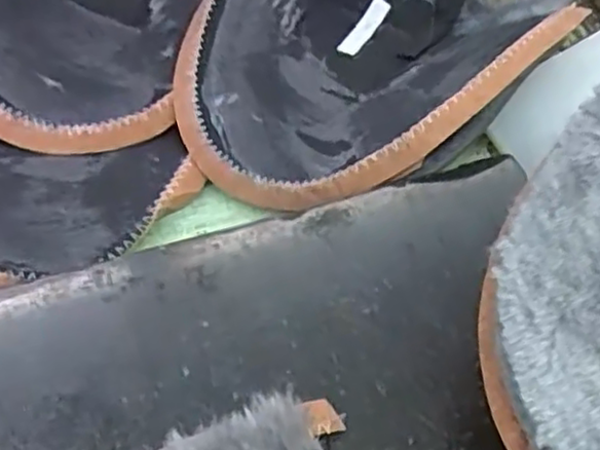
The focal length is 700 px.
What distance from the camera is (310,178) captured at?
15.48 inches

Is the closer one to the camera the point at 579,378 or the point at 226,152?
the point at 579,378

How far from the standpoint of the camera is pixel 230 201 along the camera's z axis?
420mm

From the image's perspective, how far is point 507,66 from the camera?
1.254 feet

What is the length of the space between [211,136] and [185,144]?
0.060ft

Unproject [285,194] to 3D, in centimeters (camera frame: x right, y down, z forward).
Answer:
(-0.8, -1.7, 39.8)

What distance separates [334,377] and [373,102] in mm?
170

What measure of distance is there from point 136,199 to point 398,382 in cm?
18.7

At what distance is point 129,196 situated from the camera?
0.410m

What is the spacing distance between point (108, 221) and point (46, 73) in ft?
0.357

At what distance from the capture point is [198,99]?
441mm

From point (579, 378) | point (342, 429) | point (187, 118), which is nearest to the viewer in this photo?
point (579, 378)

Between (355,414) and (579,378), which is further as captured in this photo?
(355,414)

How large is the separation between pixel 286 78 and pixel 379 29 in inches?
2.76

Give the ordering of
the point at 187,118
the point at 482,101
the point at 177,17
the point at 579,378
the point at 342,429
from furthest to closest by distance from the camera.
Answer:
1. the point at 177,17
2. the point at 187,118
3. the point at 482,101
4. the point at 342,429
5. the point at 579,378

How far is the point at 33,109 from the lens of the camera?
1.419ft

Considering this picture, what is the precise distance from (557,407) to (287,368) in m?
0.130

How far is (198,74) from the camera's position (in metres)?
0.446

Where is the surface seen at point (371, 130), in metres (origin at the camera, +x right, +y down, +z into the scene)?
(0.040, -0.053, 0.392)

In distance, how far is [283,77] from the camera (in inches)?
17.23

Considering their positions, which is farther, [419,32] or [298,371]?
[419,32]

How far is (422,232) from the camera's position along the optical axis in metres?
0.365

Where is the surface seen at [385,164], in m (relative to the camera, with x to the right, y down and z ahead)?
(0.047, -0.033, 0.381)
